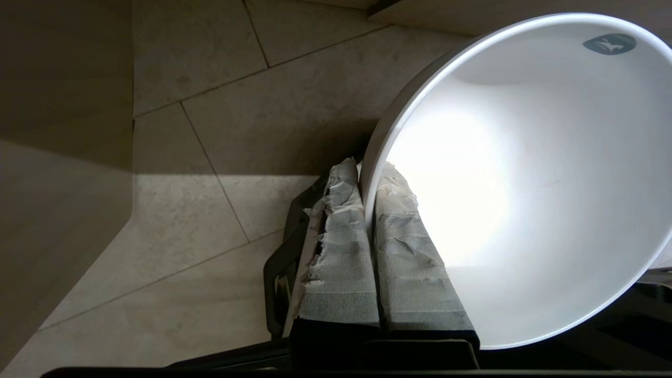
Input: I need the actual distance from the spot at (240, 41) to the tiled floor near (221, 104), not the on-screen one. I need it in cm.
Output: 12.6 cm
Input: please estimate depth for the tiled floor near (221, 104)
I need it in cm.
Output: 67.1 cm
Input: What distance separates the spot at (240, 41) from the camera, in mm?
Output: 644 mm
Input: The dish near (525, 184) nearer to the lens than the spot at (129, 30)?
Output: yes
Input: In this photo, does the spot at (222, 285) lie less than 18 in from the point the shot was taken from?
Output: no
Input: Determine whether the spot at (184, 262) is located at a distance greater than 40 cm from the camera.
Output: yes
